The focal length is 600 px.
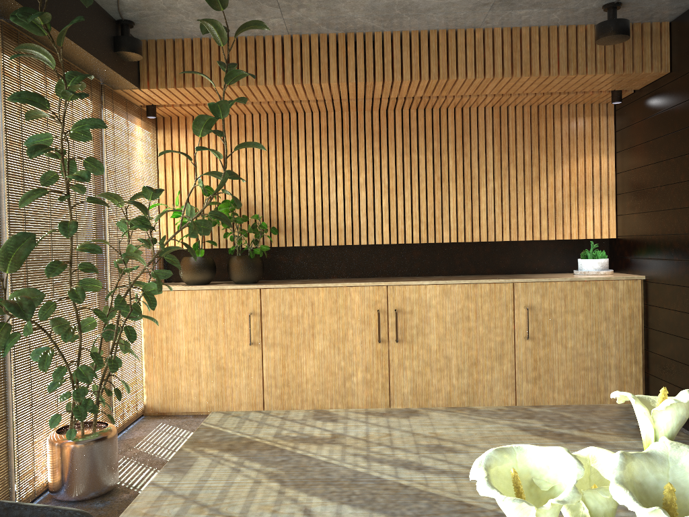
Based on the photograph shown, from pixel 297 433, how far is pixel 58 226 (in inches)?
78.9

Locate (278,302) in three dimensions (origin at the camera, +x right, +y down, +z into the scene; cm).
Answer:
(-64, 43, 582)

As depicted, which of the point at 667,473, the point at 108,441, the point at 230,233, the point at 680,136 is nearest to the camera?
the point at 667,473

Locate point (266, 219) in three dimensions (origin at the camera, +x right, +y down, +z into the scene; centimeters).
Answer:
(-84, -42, 641)

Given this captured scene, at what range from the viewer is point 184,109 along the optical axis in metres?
6.11

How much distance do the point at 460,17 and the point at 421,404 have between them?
3.53 metres

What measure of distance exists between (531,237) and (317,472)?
5018 mm

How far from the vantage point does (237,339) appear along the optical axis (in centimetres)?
584

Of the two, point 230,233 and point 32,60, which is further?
point 230,233

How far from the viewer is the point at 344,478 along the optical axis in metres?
1.81

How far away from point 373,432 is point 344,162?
4659mm

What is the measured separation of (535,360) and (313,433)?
404 cm

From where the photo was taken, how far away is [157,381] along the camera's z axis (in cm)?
587

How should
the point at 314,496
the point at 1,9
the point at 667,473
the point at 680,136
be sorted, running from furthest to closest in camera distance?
the point at 680,136
the point at 1,9
the point at 314,496
the point at 667,473

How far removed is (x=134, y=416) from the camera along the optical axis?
563 cm

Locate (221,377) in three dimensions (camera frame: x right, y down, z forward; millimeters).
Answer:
(-1204, 1165, 5851)

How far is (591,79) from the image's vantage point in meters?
5.34

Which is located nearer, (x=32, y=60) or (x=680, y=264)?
(x=32, y=60)

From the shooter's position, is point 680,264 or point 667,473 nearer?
point 667,473

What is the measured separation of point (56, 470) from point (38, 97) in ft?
7.70

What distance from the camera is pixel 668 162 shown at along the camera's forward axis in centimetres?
524

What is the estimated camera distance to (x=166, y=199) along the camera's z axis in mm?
6477

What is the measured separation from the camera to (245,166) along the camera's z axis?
640 centimetres
